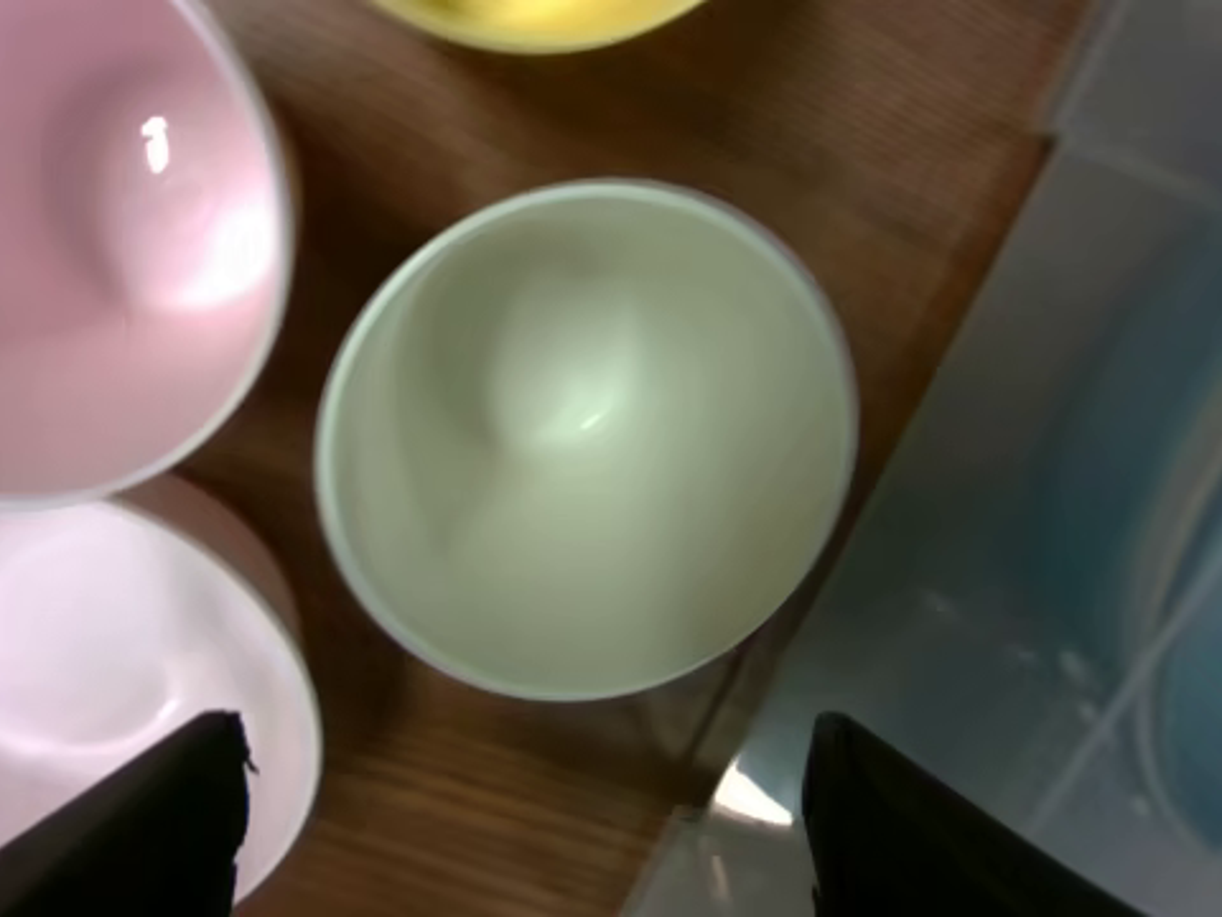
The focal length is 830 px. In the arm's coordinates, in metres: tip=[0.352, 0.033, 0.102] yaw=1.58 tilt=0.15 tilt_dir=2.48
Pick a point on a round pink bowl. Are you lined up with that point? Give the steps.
Round pink bowl: at (6, 207)
Spot straight below the gripper: (489, 477)
Gap right in the picture ≈ -0.095 m
Gap up in the picture ≈ 0.056 m
Picture right, in the arm's axes = (cos(yaw), sin(yaw)) = (cos(1.58), sin(1.58)) = (-0.009, 1.000)
Picture up, in the arm's axes = (-sin(yaw), cos(yaw)) = (-1.000, -0.009)
Move = gap right × picture right + gap up × picture up = -0.095 × (-0.009, 1.000) + 0.056 × (-1.000, -0.009) = (-0.055, -0.096) m
Goal = tip + move = (0.352, 0.033) + (-0.055, -0.096) = (0.297, -0.063) m
Distance to move = √((-0.055)² + (-0.096)²) = 0.111 m
Lined up (within 0.02 m)? 0.111 ≥ 0.02, so no
